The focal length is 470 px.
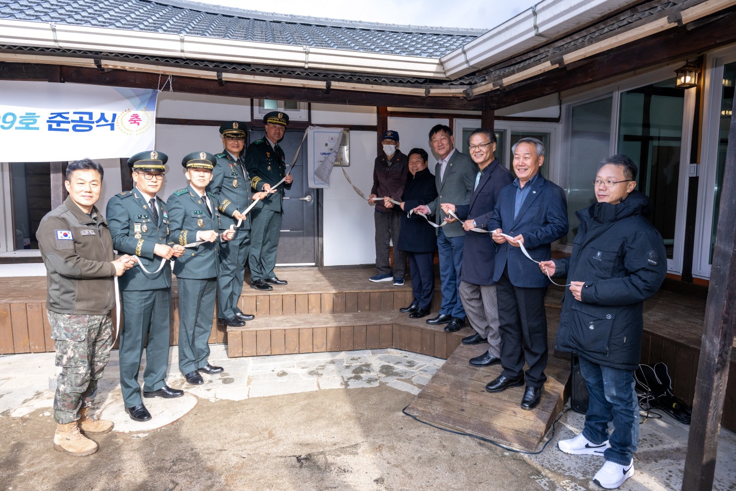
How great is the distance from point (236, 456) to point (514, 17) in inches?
132

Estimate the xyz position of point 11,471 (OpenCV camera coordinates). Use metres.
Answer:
(-1.97, 1.25, 2.57)

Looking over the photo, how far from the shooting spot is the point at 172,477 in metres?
2.52

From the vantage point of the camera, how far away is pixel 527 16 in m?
3.09

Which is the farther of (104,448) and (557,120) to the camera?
(557,120)

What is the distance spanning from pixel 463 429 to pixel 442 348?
1.39m

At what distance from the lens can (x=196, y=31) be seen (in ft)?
15.3

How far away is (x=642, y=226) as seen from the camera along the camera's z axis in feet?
7.80

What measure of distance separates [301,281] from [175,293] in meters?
1.36

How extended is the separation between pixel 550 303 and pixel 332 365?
2149 mm

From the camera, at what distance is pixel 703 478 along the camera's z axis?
2014 mm

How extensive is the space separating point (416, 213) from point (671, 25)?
2510mm

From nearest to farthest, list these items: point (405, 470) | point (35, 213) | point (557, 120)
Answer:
point (405, 470)
point (35, 213)
point (557, 120)

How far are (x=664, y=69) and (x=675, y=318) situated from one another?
2851 millimetres

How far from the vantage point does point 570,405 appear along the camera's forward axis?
11.1ft

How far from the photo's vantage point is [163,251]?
314cm

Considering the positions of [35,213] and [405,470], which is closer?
[405,470]

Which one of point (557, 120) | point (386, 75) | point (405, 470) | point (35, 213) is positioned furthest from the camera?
point (557, 120)

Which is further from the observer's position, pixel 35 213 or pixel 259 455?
pixel 35 213

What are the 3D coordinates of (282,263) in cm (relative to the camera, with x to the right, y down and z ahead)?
(-115, 24, 626)

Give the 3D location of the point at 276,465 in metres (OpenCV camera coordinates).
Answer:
(-0.52, 1.25, 2.65)

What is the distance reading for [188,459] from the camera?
2693 mm

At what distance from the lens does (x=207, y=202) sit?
147 inches
